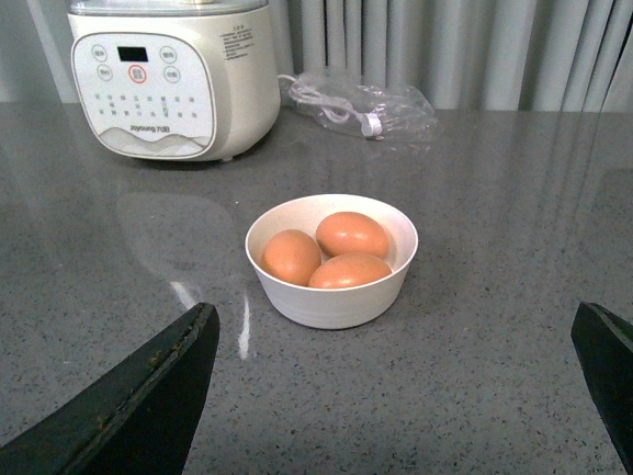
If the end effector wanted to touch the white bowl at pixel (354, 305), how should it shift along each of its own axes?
left 0.007 metres / down 0.112 metres / forward 0.130 metres
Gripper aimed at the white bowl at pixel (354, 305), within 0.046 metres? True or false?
false
